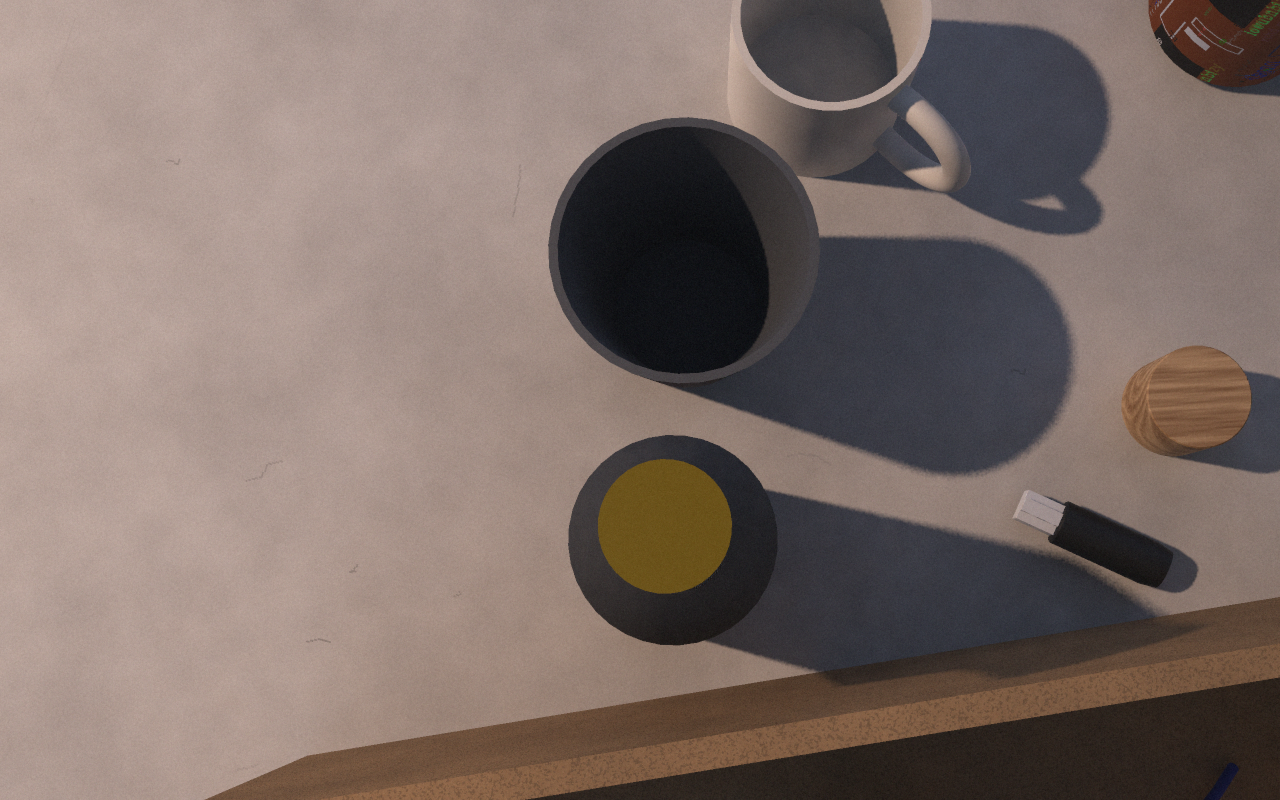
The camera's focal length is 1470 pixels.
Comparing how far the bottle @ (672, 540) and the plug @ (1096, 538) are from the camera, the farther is the plug.
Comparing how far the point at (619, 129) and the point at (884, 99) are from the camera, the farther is the point at (619, 129).
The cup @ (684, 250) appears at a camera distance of 0.568 meters.
